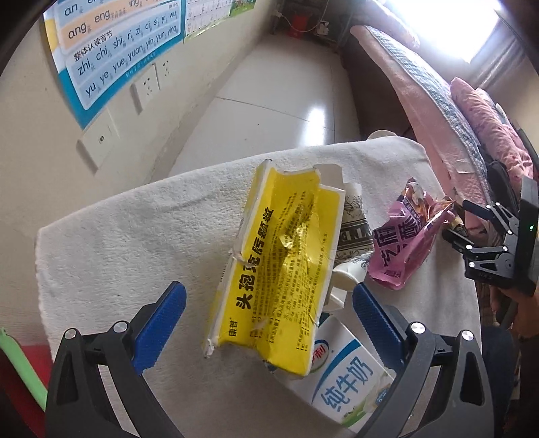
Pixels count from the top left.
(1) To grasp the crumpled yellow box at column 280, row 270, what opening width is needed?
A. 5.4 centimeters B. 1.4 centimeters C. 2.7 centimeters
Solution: A
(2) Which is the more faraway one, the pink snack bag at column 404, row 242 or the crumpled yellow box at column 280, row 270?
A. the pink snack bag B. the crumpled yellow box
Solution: A
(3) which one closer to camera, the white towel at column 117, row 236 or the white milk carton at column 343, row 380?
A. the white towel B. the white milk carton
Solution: B
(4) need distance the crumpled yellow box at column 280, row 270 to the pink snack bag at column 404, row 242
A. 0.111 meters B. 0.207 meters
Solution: A
